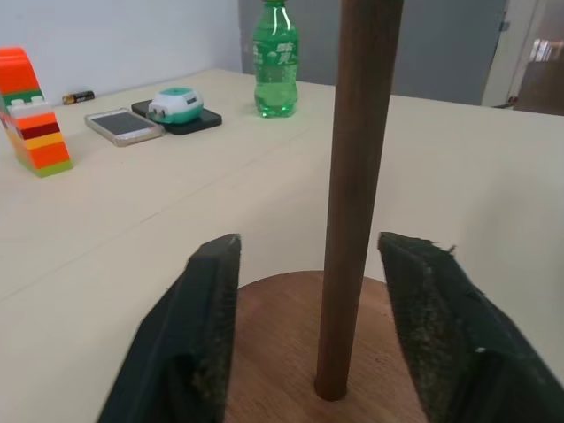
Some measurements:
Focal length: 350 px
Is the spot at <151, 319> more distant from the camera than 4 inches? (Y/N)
N.
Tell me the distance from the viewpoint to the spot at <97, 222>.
10.6 inches.
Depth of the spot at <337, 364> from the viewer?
5.1 inches.
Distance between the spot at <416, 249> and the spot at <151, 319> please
2.5 inches.
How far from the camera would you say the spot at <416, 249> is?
3.4 inches.
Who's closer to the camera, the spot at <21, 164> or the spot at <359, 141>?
The spot at <359, 141>.
